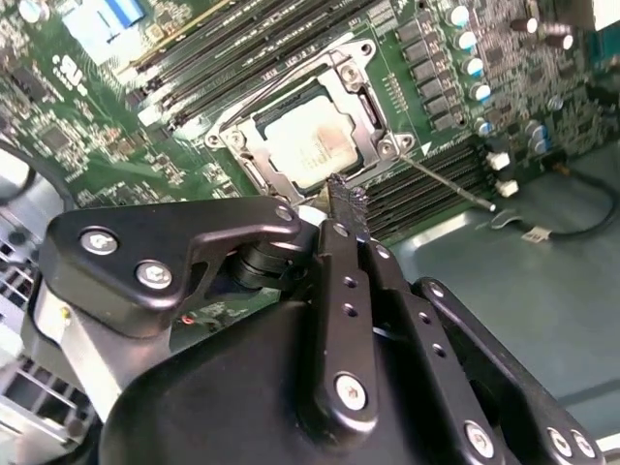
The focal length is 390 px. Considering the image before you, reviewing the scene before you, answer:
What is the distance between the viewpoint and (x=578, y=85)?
0.207 m

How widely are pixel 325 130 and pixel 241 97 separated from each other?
0.155 ft

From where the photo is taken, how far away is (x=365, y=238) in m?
0.131

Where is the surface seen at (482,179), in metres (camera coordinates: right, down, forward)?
(0.105, -0.031, 0.231)

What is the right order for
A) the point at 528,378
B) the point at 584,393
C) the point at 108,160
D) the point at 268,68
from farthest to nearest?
the point at 108,160 → the point at 268,68 → the point at 584,393 → the point at 528,378

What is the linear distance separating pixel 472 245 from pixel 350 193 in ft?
0.360

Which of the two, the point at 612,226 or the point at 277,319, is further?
the point at 612,226

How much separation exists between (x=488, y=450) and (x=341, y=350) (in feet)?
0.095

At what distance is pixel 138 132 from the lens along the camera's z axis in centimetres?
20.9

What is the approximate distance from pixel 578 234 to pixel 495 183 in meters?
0.052

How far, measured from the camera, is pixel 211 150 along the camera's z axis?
21.7 centimetres

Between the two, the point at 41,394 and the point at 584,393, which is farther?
the point at 41,394

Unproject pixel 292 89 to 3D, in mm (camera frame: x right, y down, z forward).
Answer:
(-8, -73, 199)

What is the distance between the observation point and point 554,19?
0.189 metres

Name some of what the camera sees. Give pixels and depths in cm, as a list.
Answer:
- thin metal lever [448,185]: 23.1 cm

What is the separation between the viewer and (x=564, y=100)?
0.211 metres

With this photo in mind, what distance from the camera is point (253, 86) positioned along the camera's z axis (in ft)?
0.648

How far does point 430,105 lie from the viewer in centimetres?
20.3
